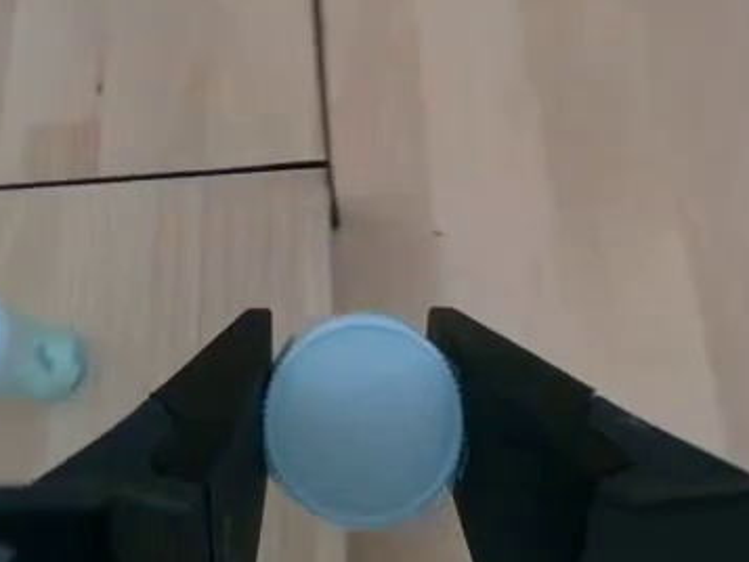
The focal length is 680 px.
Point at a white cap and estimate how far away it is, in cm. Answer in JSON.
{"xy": [366, 428], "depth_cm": 8.6}
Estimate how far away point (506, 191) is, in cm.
27.3
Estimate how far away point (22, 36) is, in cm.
32.1
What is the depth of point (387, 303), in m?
0.265
